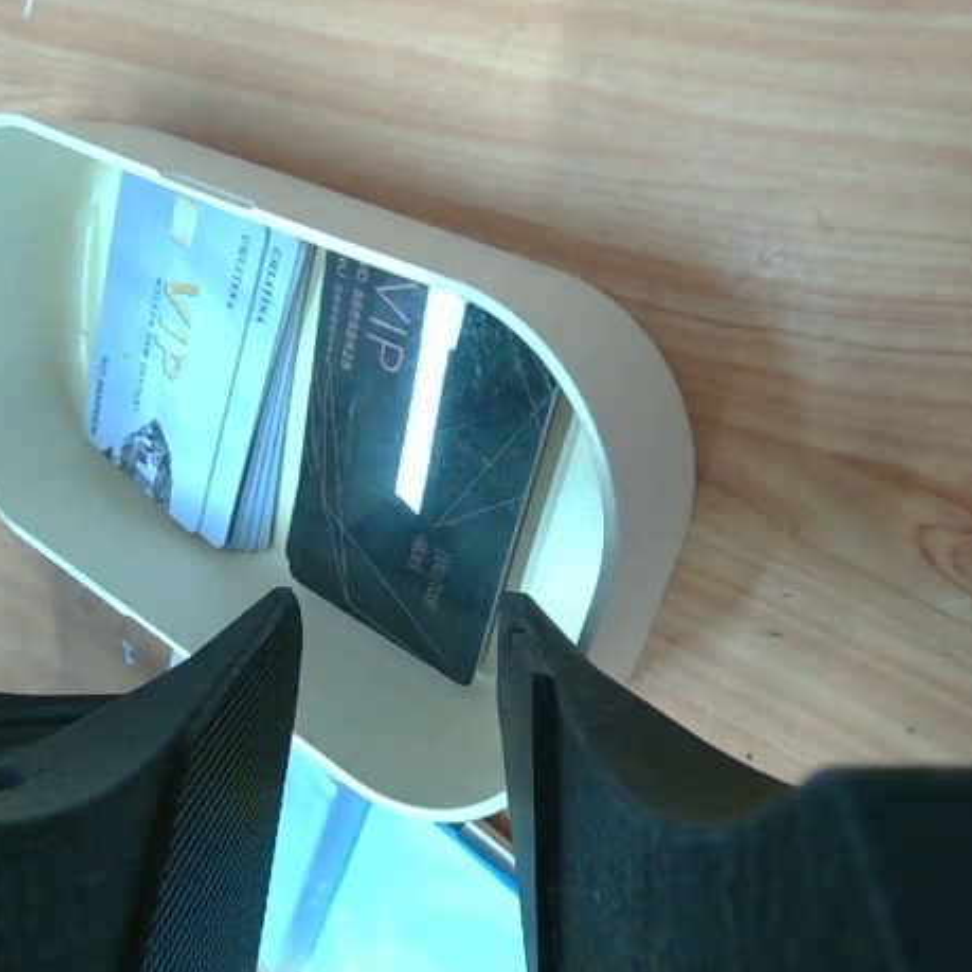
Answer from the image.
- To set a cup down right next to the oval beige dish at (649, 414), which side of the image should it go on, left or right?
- right
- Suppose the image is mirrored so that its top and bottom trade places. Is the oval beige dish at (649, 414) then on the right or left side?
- right
